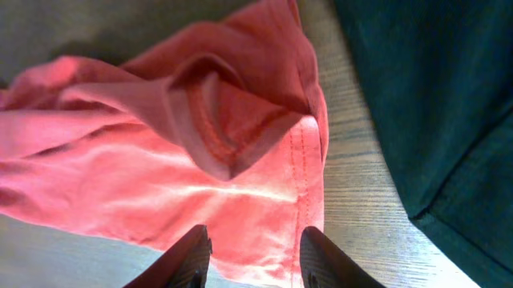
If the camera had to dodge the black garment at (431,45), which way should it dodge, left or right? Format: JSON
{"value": "left"}
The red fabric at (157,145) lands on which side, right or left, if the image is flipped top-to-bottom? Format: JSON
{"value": "left"}
